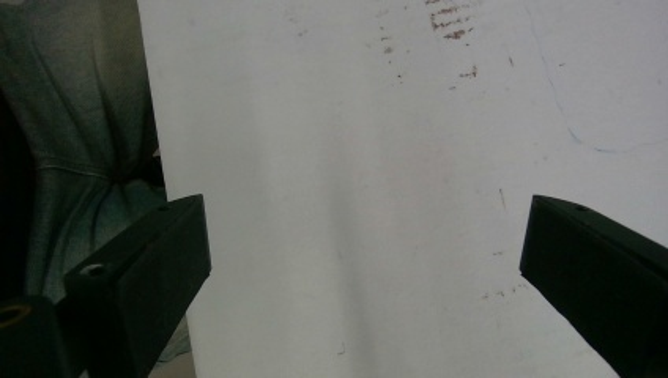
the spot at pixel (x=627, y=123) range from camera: 25.7 cm
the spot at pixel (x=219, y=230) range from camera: 24.4 cm
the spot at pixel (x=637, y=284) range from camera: 6.5 cm
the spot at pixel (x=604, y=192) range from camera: 25.0 cm
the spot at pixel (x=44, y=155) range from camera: 34.0 cm
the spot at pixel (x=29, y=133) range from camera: 33.9 cm
